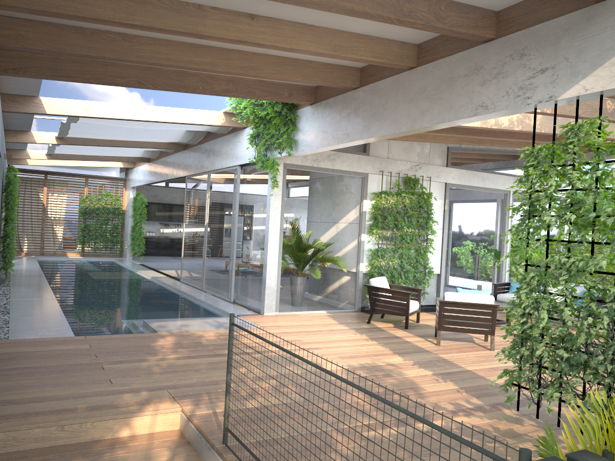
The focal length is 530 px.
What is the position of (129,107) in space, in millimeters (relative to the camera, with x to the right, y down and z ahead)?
(-3087, -2140, 9234)

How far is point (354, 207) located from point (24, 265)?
10704 millimetres

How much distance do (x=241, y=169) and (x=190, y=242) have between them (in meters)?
3.37

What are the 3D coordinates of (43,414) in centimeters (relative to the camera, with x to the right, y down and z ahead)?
(-202, 141, 407)

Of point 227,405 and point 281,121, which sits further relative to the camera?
point 281,121

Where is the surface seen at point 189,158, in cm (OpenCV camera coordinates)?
(-300, -183, 1354)

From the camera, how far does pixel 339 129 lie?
7325 mm

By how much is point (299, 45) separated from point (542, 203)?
2.72m

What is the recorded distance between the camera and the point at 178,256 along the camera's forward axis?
2320cm

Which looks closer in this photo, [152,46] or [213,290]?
[152,46]

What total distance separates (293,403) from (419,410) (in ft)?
3.62

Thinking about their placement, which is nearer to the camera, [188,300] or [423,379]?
[423,379]

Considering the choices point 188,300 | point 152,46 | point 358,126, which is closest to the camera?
point 152,46

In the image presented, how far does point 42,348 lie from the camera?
19.9 feet

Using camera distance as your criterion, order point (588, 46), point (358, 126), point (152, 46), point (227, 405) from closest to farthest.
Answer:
point (227, 405) → point (588, 46) → point (152, 46) → point (358, 126)

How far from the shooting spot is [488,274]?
1188cm

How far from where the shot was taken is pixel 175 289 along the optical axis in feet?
40.9

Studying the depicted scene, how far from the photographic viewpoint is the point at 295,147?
333 inches

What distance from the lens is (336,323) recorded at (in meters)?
8.72

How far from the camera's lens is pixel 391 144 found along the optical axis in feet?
34.2

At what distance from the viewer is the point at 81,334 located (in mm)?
7305

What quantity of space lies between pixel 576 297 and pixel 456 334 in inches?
167

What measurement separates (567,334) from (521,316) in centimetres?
47
